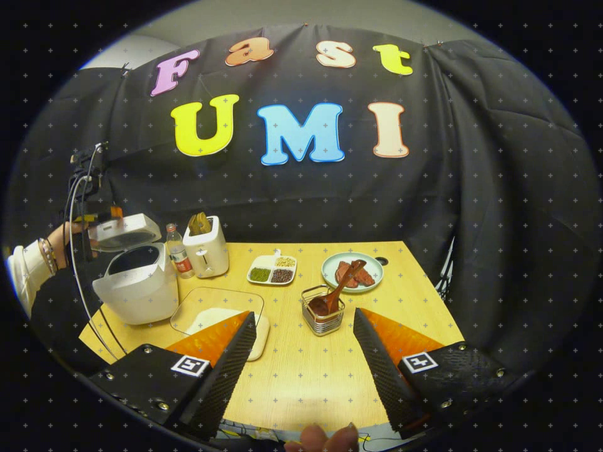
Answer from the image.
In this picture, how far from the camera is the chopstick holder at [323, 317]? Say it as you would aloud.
thirty-eight centimetres
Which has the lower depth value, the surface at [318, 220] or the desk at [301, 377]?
the desk at [301, 377]
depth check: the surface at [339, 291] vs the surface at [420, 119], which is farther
the surface at [420, 119]
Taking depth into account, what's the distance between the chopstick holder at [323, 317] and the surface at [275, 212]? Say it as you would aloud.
fifty-nine centimetres
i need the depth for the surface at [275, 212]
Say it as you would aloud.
eighty-eight centimetres
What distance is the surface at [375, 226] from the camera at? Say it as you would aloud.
eighty-nine centimetres
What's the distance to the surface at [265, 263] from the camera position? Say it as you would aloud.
seventy centimetres
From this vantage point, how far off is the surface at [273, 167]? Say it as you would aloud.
eighty centimetres
